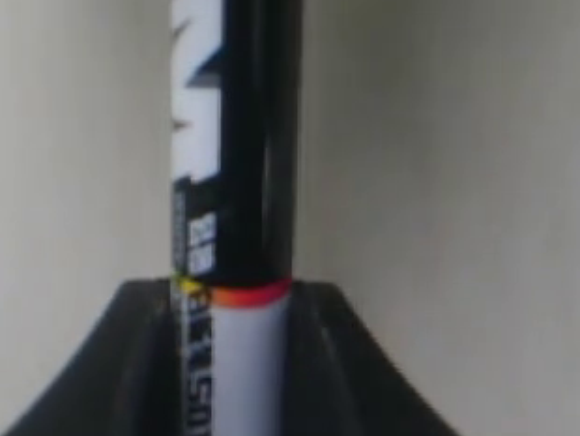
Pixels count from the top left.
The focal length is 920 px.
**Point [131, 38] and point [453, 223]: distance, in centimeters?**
5.4

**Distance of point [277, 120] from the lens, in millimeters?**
91

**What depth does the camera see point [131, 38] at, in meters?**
0.136

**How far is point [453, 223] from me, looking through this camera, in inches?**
5.2

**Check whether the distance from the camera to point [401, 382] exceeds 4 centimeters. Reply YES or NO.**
YES

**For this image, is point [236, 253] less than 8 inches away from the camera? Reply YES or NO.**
YES

